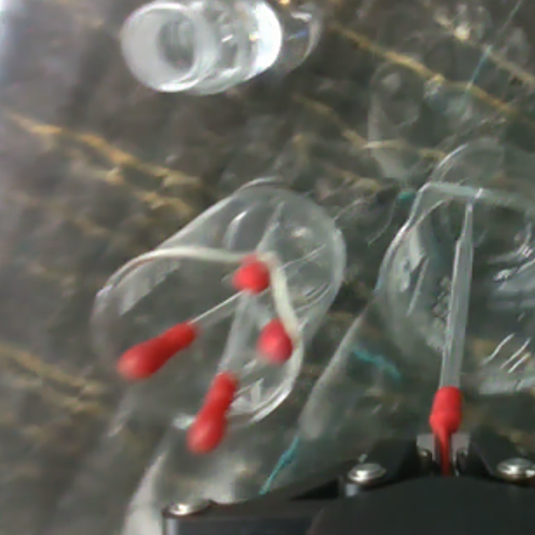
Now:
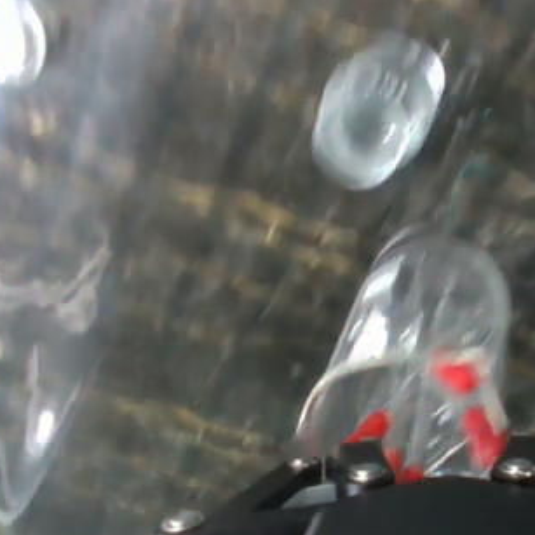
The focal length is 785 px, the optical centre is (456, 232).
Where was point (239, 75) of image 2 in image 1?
[86, 12]
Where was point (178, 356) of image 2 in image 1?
[19, 297]
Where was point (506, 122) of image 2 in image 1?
[340, 77]
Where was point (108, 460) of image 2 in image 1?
out of view
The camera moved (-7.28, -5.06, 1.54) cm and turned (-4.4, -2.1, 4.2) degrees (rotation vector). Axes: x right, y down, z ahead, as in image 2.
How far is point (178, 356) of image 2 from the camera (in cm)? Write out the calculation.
Same point in image 1: (19, 297)
Lens distortion: small
Corrected for the turn = (19, 297) rotated by (4.4, 2.1, -4.2) degrees = (61, 266)
Disparity in x = 61 - 178 = -117 px
Pixels from centre = 61 - 456 = -395 px
Depth = (focal length × move right - pixels from centre × move ahead) / disparity = (785 × (-7.28) - (-395) × 1.54) / (-117) = (-5714.8 - (-608.3)) / (-117) = -5106.5 / (-117) = 43.6 cm
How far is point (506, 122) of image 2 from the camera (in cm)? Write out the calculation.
Same point in image 1: (340, 77)
Lens distortion: small
Corrected for the turn = (340, 77) rotated by (4.4, 2.1, -4.2) degrees = (354, 22)
Disparity in x = 354 - 506 = -152 px
Pixels from centre = 354 - 456 = -102 px
Depth = (focal length × move right - pixels from centre × move ahead) / disparity = (785 × (-7.28) - (-102) × 1.54) / (-152) = (-5714.8 - (-157.08)) / (-152) = -5557.72 / (-152) = 36.6 cm
